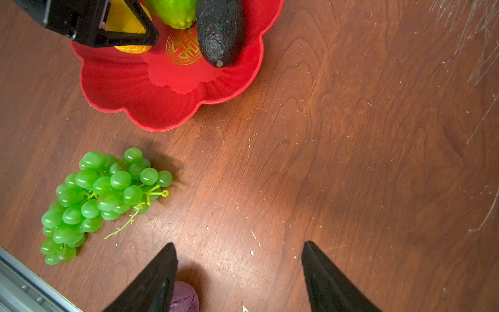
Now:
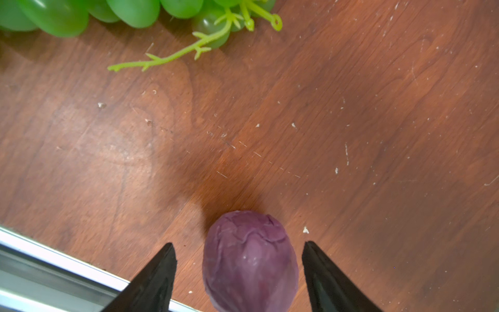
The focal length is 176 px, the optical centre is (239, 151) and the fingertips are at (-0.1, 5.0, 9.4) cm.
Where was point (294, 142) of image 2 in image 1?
[212, 239]
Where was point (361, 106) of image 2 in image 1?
[252, 202]
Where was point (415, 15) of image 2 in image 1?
[266, 136]
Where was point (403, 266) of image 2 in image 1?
out of view
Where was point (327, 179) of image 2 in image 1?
[247, 260]
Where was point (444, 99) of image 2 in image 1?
[329, 171]
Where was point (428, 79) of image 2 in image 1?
[301, 164]
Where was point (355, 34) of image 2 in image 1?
[228, 165]
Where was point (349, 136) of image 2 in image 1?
[252, 224]
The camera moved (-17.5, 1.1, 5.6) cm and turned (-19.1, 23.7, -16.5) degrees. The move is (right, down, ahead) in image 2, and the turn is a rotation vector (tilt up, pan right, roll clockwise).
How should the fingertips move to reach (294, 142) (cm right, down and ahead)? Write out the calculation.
Same point in image 1: (212, 239)
Lens distortion: small
Without the rotation = (212, 239) rotated by (19.1, -23.7, 16.5) degrees = (116, 161)
Shift in x = 116 - 294 = -178 px
Pixels from centre = 116 - 239 = -123 px
Depth = (focal length * move right - pixels from centre * move ahead) / shift = (176 * (-17.5) - (-123) * 5.6) / (-178) = (-3080 - (-688.8)) / (-178) = -2391.2 / (-178) = 13.4 cm
Right of the camera = (x - centre x) * depth / focal length = (294 - 239) * 13.4 / 176 = 4.2 cm
Down from the camera = (y - centre y) * depth / focal length = (142 - 151) * 13.4 / 176 = -0.7 cm
Offset = (right, down, depth) - fingertips = (4.2, -0.7, 13.4) - (-0.1, 5.0, 9.4) = (4.3, -5.7, 4.0) cm
Between the fingers? no
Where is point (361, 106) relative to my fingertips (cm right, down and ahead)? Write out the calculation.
Same point in image 1: (252, 202)
Lens distortion: small
Without the rotation = (252, 202) rotated by (19.1, -23.7, 16.5) degrees = (171, 134)
Shift in x = 171 - 361 = -190 px
Pixels from centre = 171 - 239 = -68 px
Depth = (focal length * move right - pixels from centre * move ahead) / shift = (176 * (-17.5) - (-68) * 5.6) / (-190) = (-3080 - (-380.8)) / (-190) = -2699.2 / (-190) = 14.2 cm
Right of the camera ≈ 9.9 cm
Down from the camera ≈ -3.4 cm
Offset = (right, down, depth) - fingertips = (9.9, -3.4, 14.2) - (-0.1, 5.0, 9.4) = (10.0, -8.4, 4.8) cm
Between the fingers? no
